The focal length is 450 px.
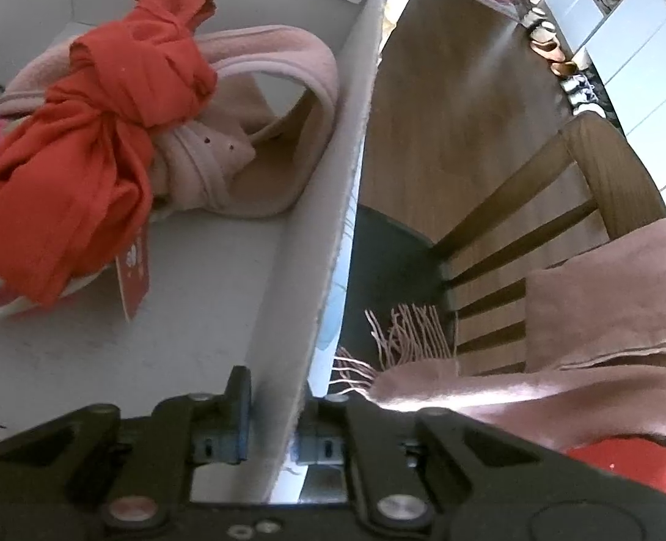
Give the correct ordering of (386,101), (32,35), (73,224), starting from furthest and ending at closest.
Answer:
(386,101), (32,35), (73,224)

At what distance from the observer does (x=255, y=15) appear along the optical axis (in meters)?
0.26

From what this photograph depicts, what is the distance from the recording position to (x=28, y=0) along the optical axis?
201mm

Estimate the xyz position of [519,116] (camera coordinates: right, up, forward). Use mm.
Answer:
(809, 645, 1751)

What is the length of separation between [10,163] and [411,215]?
1247mm

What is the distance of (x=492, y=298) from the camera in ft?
2.07

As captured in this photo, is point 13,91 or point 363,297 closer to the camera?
point 13,91

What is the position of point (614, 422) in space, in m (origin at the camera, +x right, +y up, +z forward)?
(0.263, -0.135, 0.343)

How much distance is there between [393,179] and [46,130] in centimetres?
127.7

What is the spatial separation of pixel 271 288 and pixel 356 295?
42.6cm

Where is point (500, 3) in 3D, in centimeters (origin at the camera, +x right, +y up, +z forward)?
(101.0, 151.3, 217.9)

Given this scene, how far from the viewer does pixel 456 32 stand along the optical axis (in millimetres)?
1874

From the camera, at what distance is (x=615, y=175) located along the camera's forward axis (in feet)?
1.44

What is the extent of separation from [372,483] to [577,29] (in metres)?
2.81

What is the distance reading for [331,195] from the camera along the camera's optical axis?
0.534 ft

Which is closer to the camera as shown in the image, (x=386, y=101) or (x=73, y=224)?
(x=73, y=224)

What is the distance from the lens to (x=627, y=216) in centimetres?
42.7

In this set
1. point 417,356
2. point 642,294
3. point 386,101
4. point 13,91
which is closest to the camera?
point 13,91

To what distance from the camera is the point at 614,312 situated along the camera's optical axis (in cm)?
39.7

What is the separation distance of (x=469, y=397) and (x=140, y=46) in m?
0.47

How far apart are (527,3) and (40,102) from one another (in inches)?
118.09

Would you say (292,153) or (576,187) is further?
(576,187)

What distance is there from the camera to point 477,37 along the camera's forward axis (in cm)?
192.3
